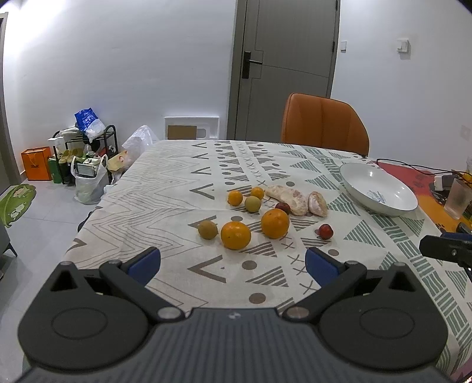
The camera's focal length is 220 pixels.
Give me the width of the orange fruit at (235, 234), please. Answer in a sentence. The width of the orange fruit at (235, 234) is 0.039 metres.
